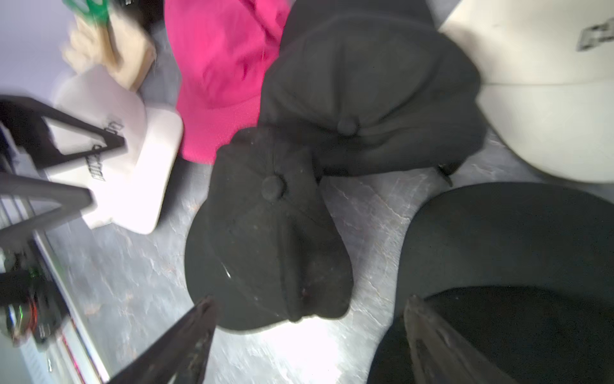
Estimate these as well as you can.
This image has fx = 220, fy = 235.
The surface at [254, 167] has a depth from the camera of 0.15 meters.
The surface at [399, 270] and the surface at [438, 270] are 0.03 meters apart.
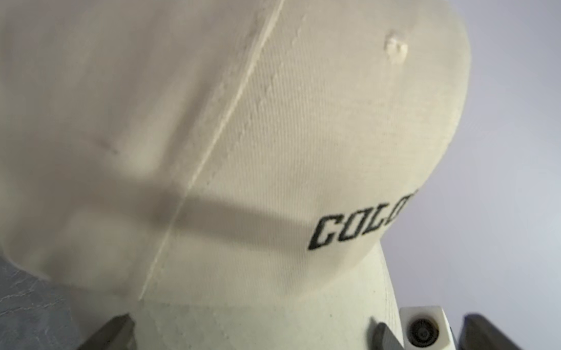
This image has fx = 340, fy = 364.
The surface at [537, 60] has a depth from the camera of 0.58 meters.
The surface at [203, 133] and the surface at [537, 60] are 0.71 meters apart.
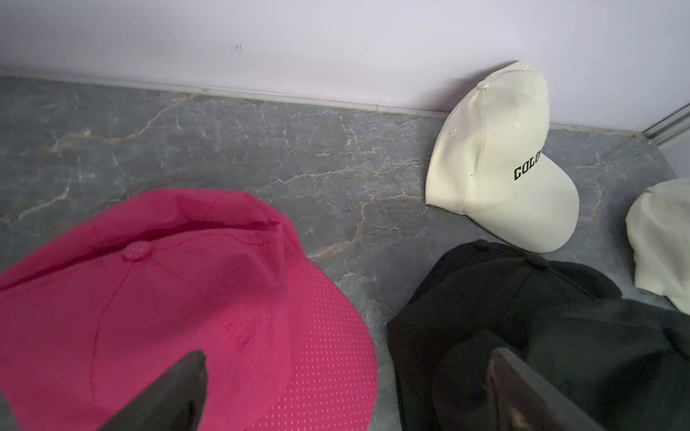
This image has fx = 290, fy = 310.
The surface at [43, 104] has a depth from the camera of 0.28 meters.
The surface at [7, 17] and the surface at [382, 58] are 0.39 meters apart.
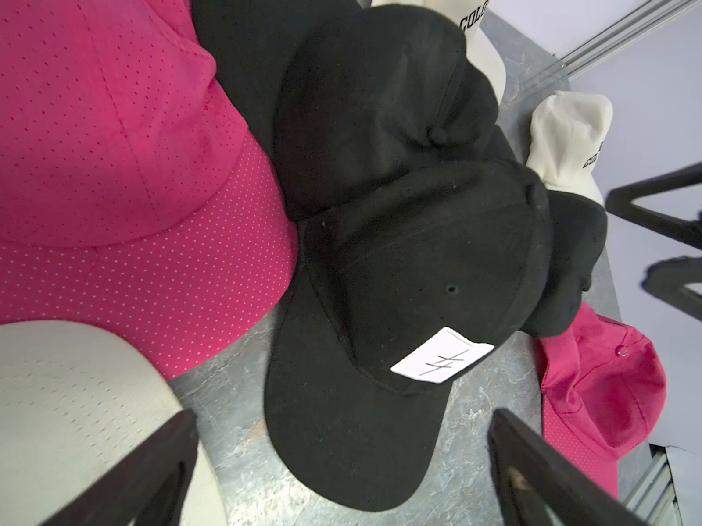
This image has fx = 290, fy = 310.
The surface at [288, 146] has a depth from the camera of 0.21 meters.
The surface at [294, 67] and the surface at [665, 33] are 0.72 meters apart.
